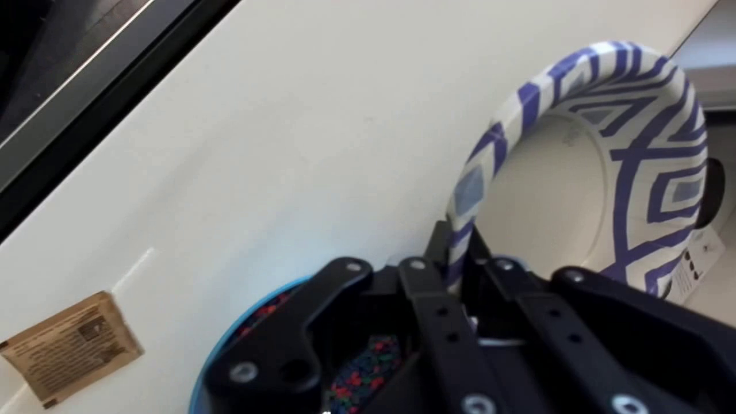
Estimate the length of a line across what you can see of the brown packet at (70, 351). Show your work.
True size ≈ 5.0 cm
Edges: (51, 317), (89, 384)
Size in the image = √((89 - 51)² + (384 - 317)²) = 77 px
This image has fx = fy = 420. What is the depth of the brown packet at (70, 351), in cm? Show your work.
Depth = focal length × true size / size in the image = 420 × 5.0 / 77 = 27.3 cm
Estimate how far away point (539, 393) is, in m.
0.082
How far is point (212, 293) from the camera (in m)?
0.292
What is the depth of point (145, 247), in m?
0.269
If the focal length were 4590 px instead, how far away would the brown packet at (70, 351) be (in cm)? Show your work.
Depth = focal length × true size / size in the image = 4590 × 5.0 / 77 = 298.1 cm
